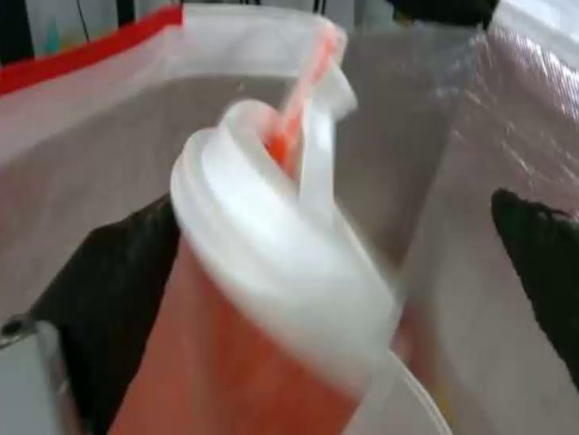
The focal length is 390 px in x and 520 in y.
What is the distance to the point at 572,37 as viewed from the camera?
212mm

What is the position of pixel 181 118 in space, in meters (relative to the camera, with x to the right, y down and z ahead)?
(-0.058, -0.040, 0.214)

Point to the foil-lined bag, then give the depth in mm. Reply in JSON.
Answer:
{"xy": [550, 114], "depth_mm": 228}

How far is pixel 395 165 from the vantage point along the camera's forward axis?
0.288m

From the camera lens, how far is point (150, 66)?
0.197 meters

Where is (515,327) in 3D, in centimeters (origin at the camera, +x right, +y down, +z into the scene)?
(16.3, 6.0, 27.0)

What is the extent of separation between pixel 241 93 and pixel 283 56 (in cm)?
3.0

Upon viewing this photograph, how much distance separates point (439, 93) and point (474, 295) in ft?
0.396

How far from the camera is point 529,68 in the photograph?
23.1 centimetres

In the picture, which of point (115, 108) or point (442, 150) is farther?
point (442, 150)

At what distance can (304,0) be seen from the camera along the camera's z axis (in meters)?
2.769

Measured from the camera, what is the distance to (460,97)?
0.865 ft

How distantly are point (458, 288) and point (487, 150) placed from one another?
88 mm

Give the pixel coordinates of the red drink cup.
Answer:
(249, 328)

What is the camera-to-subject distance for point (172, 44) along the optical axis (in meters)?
0.204

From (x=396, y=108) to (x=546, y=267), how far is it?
0.177 meters

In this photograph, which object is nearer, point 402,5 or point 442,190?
point 442,190

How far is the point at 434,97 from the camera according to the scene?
0.261 m
